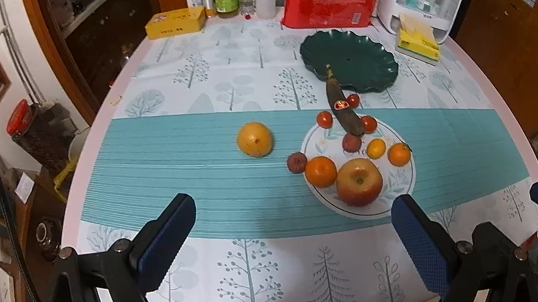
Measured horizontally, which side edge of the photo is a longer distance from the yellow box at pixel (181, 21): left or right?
Right.

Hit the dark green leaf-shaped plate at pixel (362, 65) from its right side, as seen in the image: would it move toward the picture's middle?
Yes.

